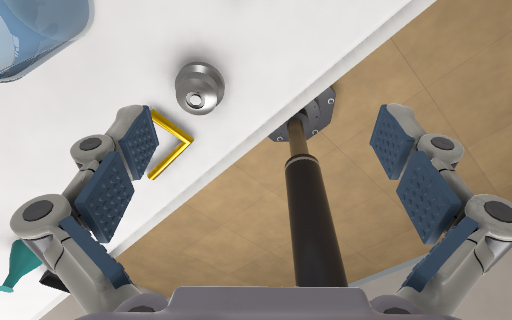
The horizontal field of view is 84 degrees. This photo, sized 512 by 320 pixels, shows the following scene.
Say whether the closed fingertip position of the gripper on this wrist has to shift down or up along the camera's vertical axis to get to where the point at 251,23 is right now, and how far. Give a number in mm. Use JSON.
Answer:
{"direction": "up", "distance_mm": 100}

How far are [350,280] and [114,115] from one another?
242.7cm

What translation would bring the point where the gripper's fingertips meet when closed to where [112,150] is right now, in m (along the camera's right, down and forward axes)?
(-0.059, 0.014, -0.030)

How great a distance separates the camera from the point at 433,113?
1294 millimetres

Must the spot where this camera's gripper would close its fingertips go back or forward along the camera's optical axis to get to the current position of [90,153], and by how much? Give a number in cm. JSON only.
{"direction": "back", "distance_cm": 3.5}

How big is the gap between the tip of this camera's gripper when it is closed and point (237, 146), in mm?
214

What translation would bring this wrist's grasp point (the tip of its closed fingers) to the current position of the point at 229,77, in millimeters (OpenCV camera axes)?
(-30, -63, 140)

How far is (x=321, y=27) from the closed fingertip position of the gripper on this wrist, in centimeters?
15.6

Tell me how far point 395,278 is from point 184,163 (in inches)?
92.28

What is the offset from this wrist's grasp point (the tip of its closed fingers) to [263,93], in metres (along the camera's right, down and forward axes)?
(0.004, -0.050, 0.151)

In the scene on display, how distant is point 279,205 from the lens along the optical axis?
171.8cm

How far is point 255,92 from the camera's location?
289 millimetres

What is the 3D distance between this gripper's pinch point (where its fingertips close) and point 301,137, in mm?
904

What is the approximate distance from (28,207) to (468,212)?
0.422 feet

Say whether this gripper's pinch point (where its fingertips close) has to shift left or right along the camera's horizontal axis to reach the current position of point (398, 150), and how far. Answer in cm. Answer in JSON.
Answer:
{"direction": "right", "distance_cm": 5.3}

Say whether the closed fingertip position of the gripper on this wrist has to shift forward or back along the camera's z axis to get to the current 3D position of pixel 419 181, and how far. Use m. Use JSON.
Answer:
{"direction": "back", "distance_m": 0.039}

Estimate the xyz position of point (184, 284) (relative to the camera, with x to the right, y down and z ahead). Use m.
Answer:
(-0.598, 1.041, 2.385)

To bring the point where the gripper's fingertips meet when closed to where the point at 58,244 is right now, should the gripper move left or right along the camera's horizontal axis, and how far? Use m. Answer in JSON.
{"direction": "left", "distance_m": 0.059}

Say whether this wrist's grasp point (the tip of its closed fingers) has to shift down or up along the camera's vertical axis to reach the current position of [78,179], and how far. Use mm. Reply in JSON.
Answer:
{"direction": "down", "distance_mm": 24}

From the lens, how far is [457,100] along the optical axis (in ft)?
4.101
